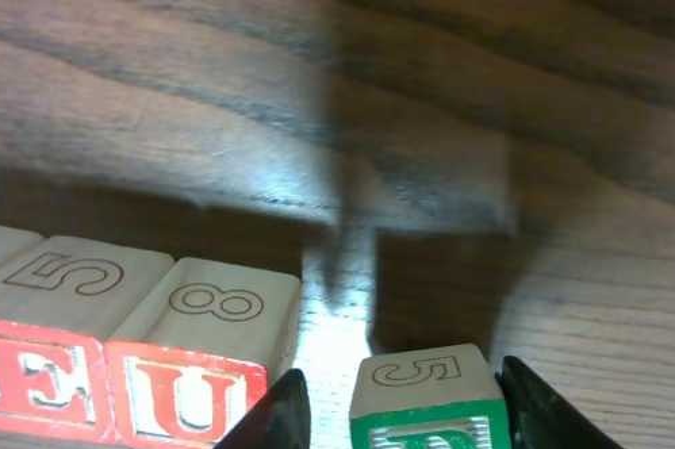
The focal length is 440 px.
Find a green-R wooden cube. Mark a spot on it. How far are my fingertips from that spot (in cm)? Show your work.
Where the fingertips would meet: at (391, 402), depth ≈ 9.5 cm
Green-R wooden cube: at (430, 438), depth ≈ 8.3 cm
Ahead = object depth - fingertip depth = 8.3 - 9.5 = -1.2 cm
Right of the fingertips ≈ 0.8 cm
Down from the fingertips ≈ 0.3 cm
Distance = √(ahead² + right² + down²) = √((-1.2)² + 0.8² + 0.3²) = 1.5 cm
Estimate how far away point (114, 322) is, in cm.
8.2
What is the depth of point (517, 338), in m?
0.113
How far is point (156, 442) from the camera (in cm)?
8.7
